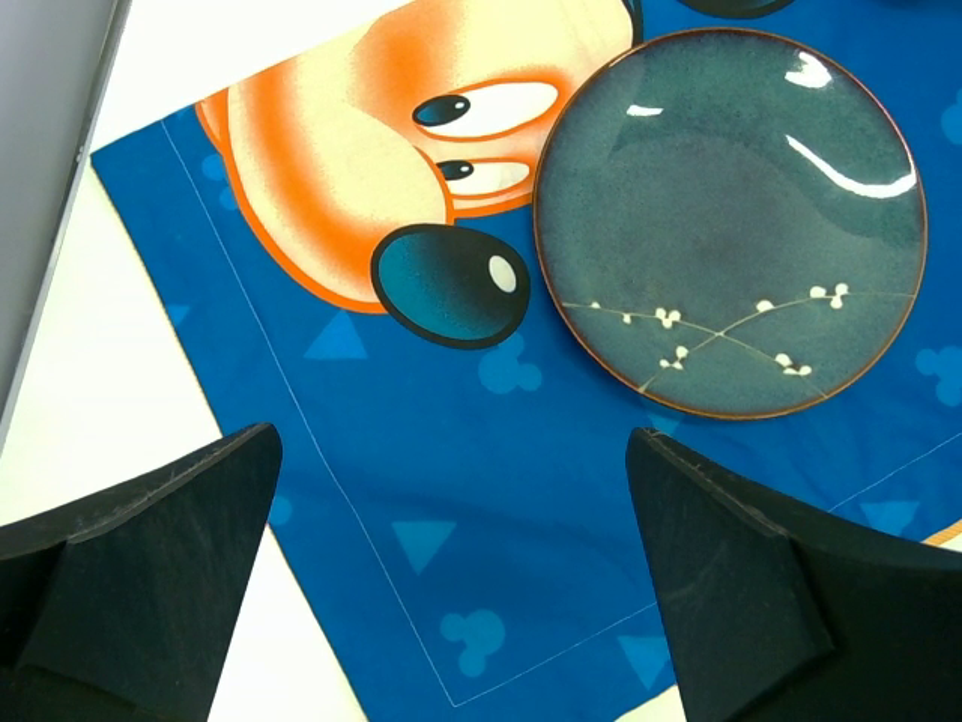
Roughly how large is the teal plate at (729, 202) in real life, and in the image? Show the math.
Actual size ≈ 21.2 cm
Edge pixels: (535, 223), (926, 223)
Size in pixels = 926 - 535 = 391 px
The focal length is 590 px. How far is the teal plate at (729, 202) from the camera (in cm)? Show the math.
Depth = focal length * actual size / size in pixels = 590 * 21.2 / 391 = 32.0 cm
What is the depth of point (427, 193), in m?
0.33
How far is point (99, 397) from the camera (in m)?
0.32
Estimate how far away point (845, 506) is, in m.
0.32
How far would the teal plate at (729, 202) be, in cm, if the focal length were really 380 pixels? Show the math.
Depth = focal length * actual size / size in pixels = 380 * 21.2 / 391 = 20.6 cm
